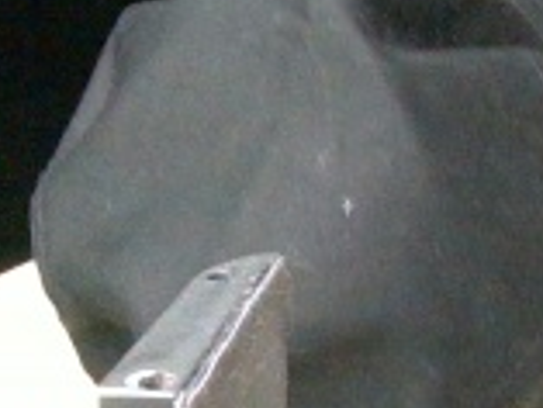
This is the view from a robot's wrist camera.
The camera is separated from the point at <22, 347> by 507 mm.
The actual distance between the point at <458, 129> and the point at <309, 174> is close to 37 mm.
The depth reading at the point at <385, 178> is 170 mm.
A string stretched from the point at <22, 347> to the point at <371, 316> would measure 386 mm.
